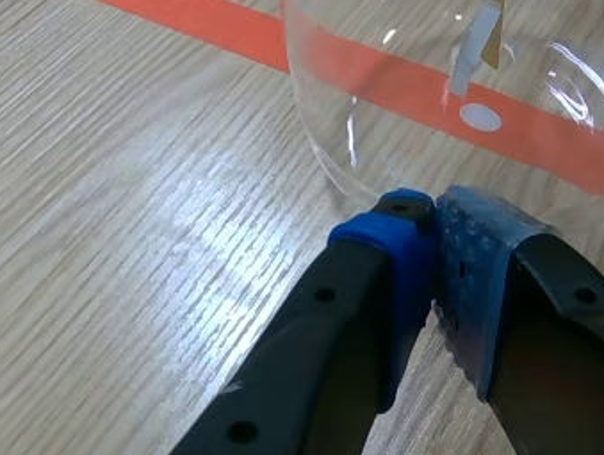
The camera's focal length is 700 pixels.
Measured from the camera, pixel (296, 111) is 20.2 cm away.
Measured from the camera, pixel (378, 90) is 20.0 cm away.
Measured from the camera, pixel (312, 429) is 8.5 cm away.
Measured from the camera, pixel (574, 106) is 18.6 cm away.
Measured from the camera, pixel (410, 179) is 18.1 cm away.
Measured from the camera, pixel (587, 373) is 9.5 cm away.
